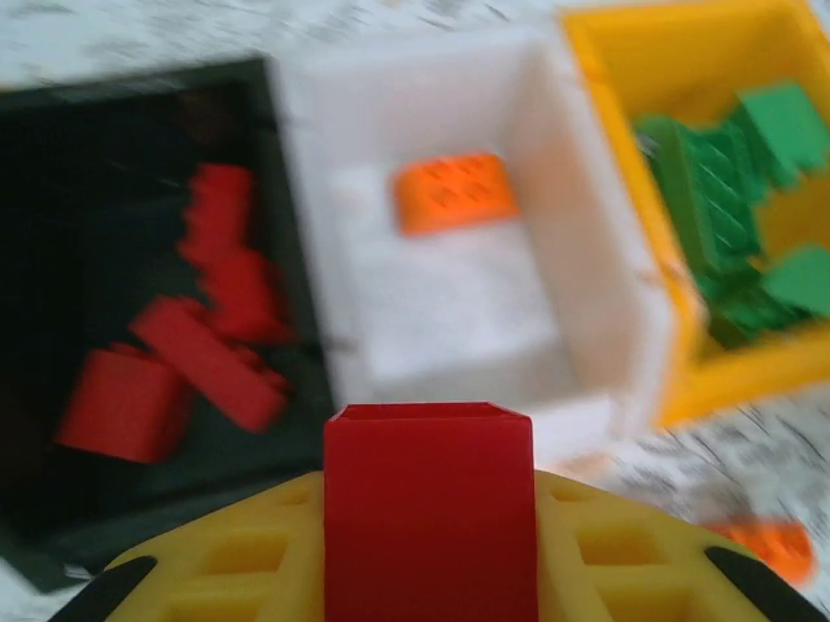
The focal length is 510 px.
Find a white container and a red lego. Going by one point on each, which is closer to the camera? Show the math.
White container: at (534, 314), depth ~ 25.5 cm
Red lego: at (231, 379), depth ~ 20.2 cm
Comparison: 20.2 < 25.5
Closer to the camera: red lego
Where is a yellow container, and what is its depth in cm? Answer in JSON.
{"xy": [678, 61], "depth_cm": 24.8}
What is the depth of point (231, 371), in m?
0.202
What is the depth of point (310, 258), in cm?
17.4
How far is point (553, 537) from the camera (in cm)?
7.0
